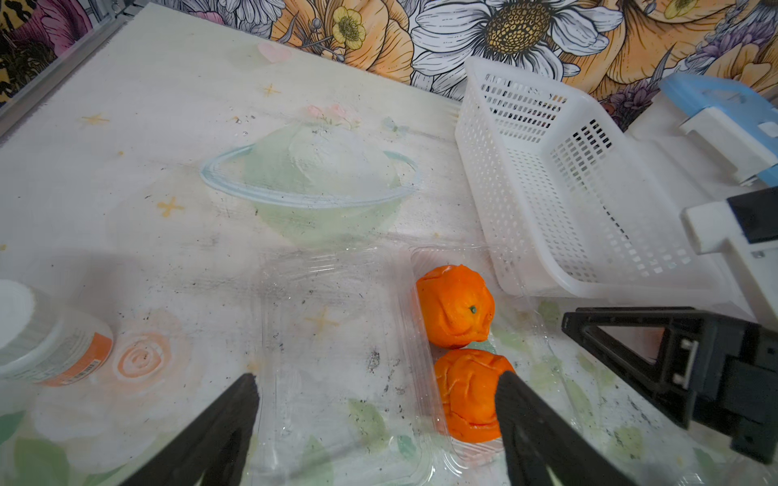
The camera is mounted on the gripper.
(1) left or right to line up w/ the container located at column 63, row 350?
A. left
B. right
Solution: A
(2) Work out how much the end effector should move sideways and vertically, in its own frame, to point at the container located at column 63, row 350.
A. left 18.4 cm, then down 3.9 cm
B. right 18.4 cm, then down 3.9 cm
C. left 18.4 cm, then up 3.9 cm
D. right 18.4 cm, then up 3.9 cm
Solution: A
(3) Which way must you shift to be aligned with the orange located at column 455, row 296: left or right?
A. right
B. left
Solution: A
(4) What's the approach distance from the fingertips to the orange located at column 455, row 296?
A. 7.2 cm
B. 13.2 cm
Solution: B
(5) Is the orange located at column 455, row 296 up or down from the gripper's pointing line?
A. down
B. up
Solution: A
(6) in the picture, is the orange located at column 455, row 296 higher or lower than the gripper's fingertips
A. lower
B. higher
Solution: B
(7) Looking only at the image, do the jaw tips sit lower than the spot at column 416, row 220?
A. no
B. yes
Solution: B
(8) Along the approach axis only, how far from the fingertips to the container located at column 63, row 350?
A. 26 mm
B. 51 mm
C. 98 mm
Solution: B
